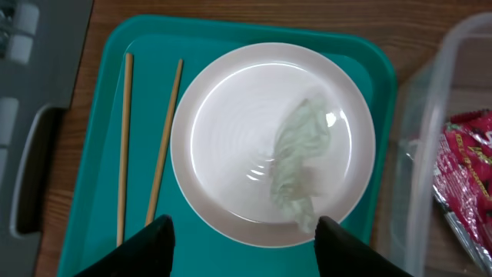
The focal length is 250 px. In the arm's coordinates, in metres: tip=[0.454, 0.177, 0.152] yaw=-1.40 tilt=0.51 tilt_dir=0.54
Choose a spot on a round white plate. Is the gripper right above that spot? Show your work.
Round white plate: at (251, 87)
Spot straight below the gripper: (274, 181)
Error right in the image ≈ -0.022 m
Error up in the image ≈ 0.090 m
Image right, in the arm's axes = (cos(yaw), sin(yaw)) = (cos(-1.40), sin(-1.40)) = (0.170, -0.985)
Image up, in the arm's axes = (-sin(yaw), cos(yaw)) = (0.985, 0.170)
Move = error right × image right + error up × image up = -0.022 × (0.170, -0.985) + 0.090 × (0.985, 0.170) = (0.085, 0.037) m
New position = tip + move = (0.454, 0.177) + (0.085, 0.037) = (0.539, 0.214) m
Length of the move = √(0.085² + 0.037²) = 0.093 m
Lined up (within 0.02 m)? 0.093 ≥ 0.02, so no
